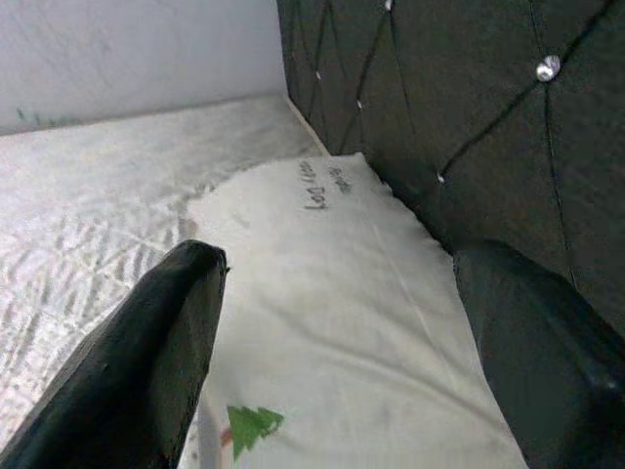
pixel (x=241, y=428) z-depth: 0.308 meters.
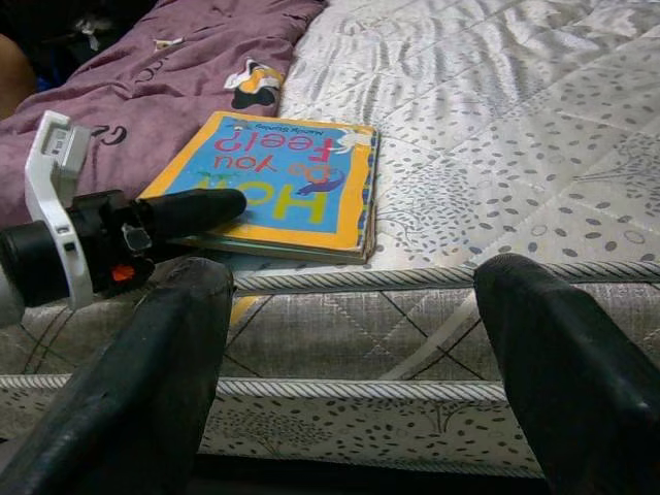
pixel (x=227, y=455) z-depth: 0.401 meters.
